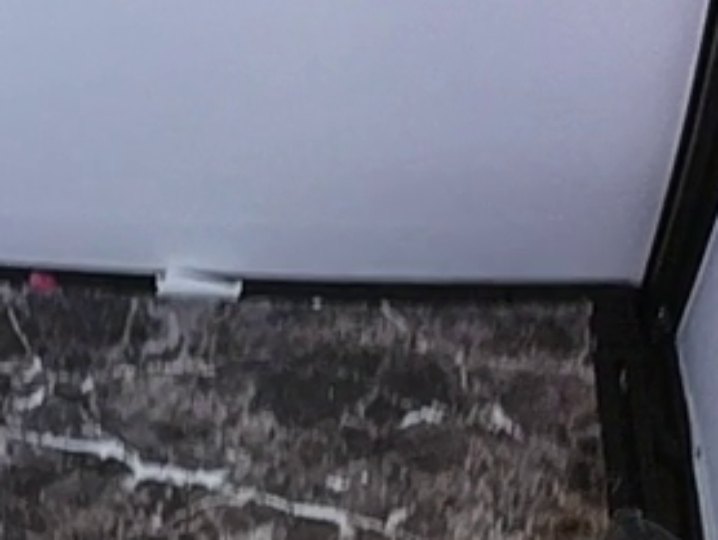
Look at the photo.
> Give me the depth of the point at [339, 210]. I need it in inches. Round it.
It's 24 in away.
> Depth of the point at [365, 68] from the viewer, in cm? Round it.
That's 52 cm.
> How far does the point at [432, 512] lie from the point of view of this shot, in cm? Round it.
The point at [432, 512] sits about 50 cm away.
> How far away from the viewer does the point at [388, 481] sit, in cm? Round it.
It's about 52 cm away.
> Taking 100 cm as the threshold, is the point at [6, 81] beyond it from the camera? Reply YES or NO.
NO
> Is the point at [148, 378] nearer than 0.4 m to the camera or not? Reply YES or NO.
NO
